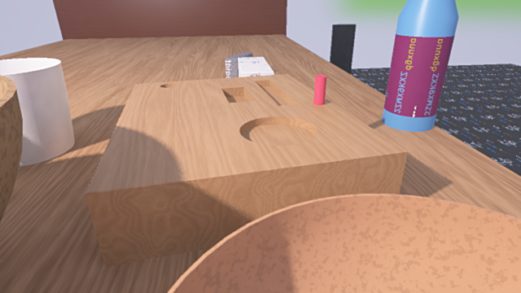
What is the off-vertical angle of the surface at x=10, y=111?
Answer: around 6 degrees
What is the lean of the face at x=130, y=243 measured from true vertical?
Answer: around 0 degrees
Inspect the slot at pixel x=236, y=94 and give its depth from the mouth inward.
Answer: around 0.9 cm
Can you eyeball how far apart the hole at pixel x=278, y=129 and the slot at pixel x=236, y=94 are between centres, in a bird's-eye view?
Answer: around 9.2 cm
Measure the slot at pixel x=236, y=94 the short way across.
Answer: around 2.2 cm
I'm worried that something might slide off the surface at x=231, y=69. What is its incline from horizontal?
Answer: around 90 degrees
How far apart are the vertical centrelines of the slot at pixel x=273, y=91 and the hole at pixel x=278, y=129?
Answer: around 9.6 cm
